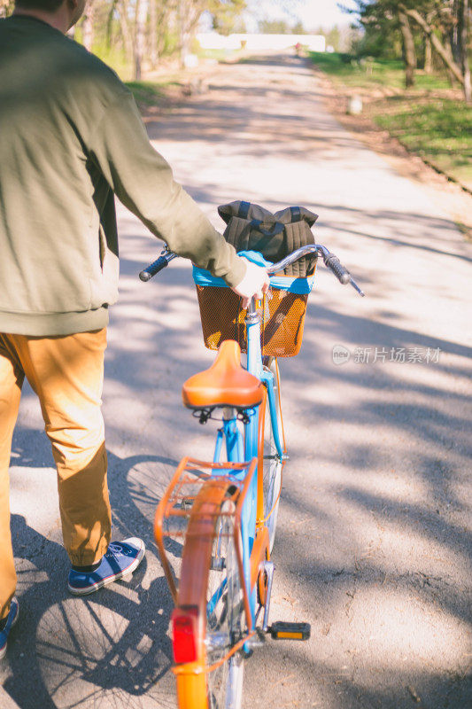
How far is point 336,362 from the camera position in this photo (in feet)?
16.2

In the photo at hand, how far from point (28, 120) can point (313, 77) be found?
1560 inches

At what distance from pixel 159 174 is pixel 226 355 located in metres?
0.61

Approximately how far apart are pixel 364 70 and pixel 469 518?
4073 cm

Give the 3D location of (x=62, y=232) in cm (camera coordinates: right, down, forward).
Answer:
(-55, -39, 194)

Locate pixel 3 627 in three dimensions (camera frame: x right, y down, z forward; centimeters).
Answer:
(-91, 107, 239)

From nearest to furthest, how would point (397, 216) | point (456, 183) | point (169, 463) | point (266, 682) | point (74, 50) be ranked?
point (74, 50) → point (266, 682) → point (169, 463) → point (397, 216) → point (456, 183)

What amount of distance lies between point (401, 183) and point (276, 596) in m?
10.0

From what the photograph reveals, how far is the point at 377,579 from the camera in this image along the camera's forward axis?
2.79 metres

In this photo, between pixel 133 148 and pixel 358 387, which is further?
pixel 358 387

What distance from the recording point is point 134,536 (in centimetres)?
300

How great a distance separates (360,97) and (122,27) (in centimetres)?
1735

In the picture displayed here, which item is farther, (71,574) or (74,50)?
(71,574)

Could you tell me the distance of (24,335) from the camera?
6.73 feet

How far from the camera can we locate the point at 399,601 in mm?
2674

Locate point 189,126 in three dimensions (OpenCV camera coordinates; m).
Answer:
(-1.29, -6.41, 17.11)

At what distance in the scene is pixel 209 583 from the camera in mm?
1724

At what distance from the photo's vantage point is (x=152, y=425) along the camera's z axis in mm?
3971

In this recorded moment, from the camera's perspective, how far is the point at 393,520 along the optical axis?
10.4 ft

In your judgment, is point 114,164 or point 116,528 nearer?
point 114,164

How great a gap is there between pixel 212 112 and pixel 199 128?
3809mm

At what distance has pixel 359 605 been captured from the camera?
2639 mm

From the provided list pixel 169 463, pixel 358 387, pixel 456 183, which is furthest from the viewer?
pixel 456 183
